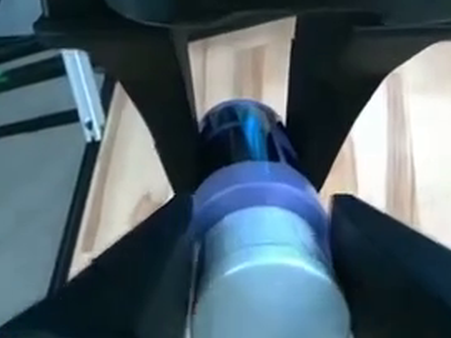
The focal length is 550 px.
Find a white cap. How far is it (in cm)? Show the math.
Position in the image: (258, 293)
Edges: (195, 301), (345, 301)
Size in the image = 345 - 195 = 150 px
Physical size ≈ 2.5 cm
Distance = focal length · physical size / size in the image = 550 · 2.5 / 150 = 9.2 cm
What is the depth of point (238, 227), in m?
0.10
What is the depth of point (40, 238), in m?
1.72
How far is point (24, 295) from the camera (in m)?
1.63
